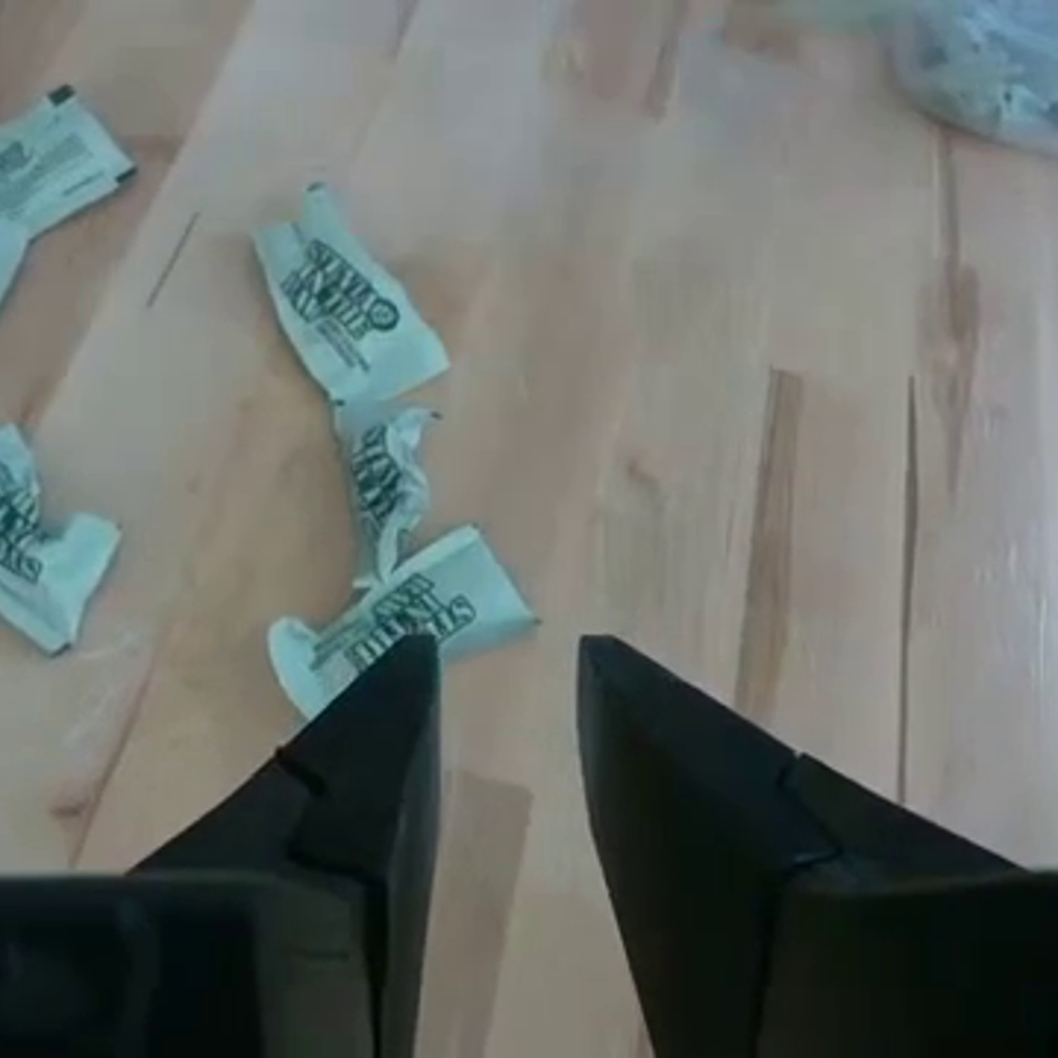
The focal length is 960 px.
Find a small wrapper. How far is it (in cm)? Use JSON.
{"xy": [368, 348], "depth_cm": 24.6}
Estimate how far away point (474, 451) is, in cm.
24.3
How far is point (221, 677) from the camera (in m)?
0.208
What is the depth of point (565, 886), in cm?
20.4
